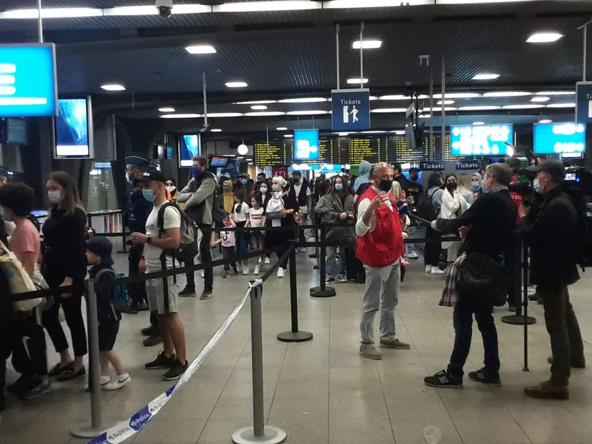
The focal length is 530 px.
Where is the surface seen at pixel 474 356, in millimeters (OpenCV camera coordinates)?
(1660, 1247, 4914)

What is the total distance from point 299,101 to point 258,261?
782cm

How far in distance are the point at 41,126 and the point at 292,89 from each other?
6.64 m

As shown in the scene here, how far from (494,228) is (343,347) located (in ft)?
6.68

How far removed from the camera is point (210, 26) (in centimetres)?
885

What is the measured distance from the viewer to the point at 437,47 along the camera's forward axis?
33.1 ft

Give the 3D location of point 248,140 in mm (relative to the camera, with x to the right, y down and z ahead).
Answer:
(-2640, -4496, 29312)

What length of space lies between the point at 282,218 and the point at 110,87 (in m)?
6.69

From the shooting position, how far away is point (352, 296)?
7.75m

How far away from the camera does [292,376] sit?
4.53 m

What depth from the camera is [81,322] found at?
4520 mm

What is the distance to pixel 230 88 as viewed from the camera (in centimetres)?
1438

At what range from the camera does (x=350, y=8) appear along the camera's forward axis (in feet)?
24.9

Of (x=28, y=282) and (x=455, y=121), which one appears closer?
(x=28, y=282)

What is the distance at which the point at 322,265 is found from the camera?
771 cm

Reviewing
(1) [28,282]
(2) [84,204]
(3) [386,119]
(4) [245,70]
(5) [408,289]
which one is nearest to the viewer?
(1) [28,282]

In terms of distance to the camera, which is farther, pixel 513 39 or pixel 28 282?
pixel 513 39

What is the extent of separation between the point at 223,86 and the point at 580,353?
1147cm

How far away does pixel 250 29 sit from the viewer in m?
8.75

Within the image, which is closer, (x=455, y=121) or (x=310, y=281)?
(x=310, y=281)

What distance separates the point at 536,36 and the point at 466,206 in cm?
347

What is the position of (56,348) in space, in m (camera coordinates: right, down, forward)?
(-2.10, 1.11, 4.63)

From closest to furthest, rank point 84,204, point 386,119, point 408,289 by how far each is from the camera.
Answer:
1. point 408,289
2. point 84,204
3. point 386,119
